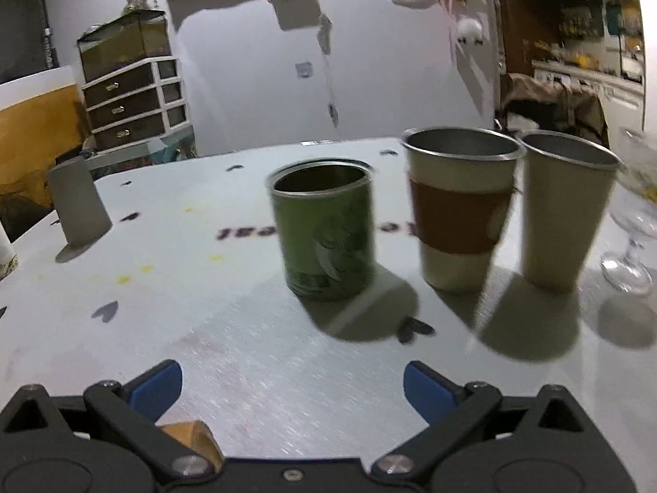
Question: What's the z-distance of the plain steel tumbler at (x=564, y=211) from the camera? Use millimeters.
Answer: The camera is 171 mm from the plain steel tumbler at (x=564, y=211).

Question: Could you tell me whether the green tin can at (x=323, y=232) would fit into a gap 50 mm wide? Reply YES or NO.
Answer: NO

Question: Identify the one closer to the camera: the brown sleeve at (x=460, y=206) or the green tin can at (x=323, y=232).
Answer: It's the brown sleeve.

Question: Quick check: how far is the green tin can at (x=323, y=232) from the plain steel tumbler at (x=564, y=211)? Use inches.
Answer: Approximately 6.3 in.

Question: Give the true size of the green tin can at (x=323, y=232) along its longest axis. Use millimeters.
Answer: About 105 mm, I think.

